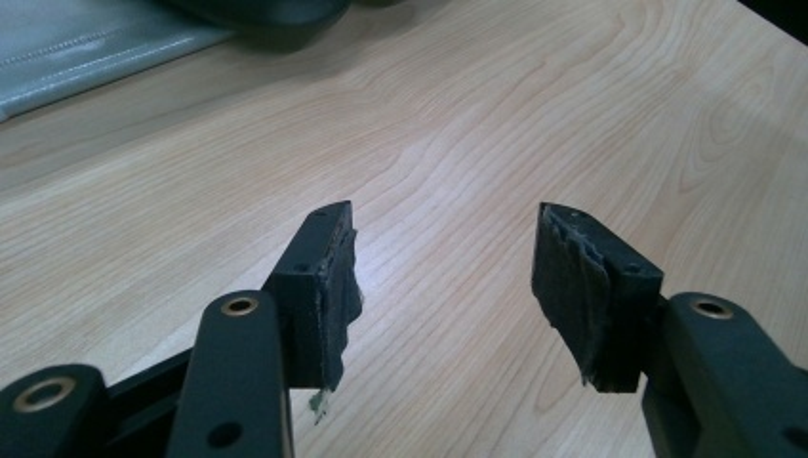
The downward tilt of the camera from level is 56°.
